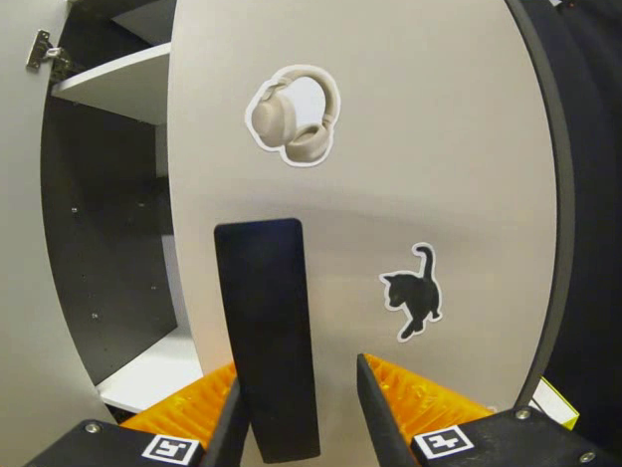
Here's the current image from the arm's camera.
From the viewpoint of this photo, the spot at column 49, row 360 is 9.4 inches away.
The distance between the lens and the spot at column 57, row 218 is 11.3 inches.
Of the spot at column 65, row 378 and the spot at column 122, row 411, the camera is farther from the spot at column 122, row 411.
The spot at column 116, row 306 sits 15.6 inches from the camera.
The spot at column 57, row 218 and the spot at column 156, row 254 sit about 9.5 inches from each other.
By my estimate, the spot at column 148, row 245 is 19.5 inches from the camera.
The estimated distance from the spot at column 122, row 411 to the spot at column 148, row 245 is 12.7 inches.
